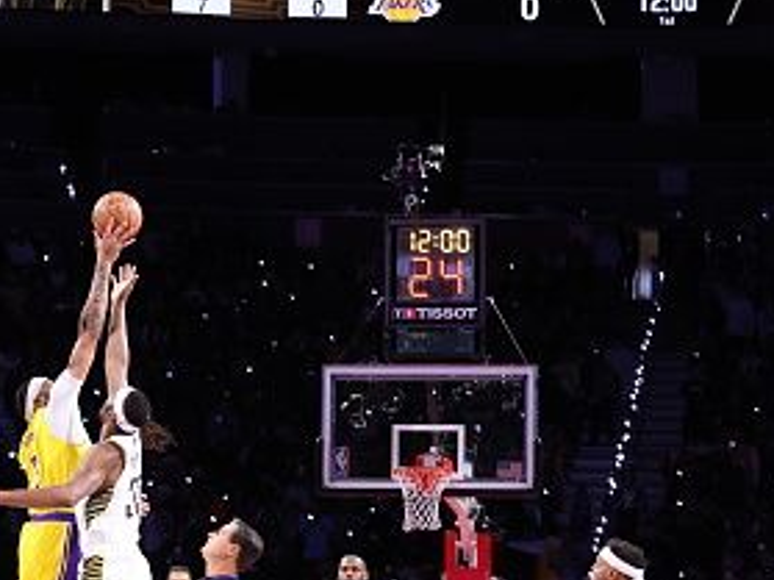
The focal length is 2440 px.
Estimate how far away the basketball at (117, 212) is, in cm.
1171.1
